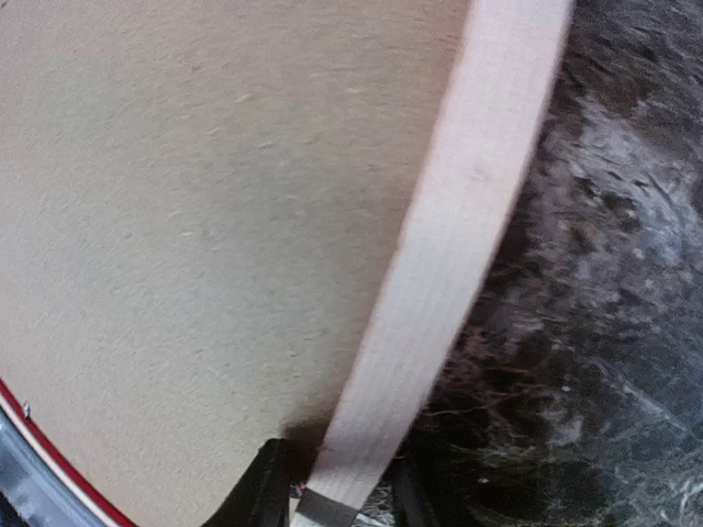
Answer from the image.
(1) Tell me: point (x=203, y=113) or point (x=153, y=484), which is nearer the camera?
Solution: point (x=203, y=113)
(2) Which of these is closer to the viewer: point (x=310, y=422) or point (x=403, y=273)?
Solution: point (x=403, y=273)
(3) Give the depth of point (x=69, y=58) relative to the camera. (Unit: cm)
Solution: 9.4
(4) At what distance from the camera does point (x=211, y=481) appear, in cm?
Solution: 11.3
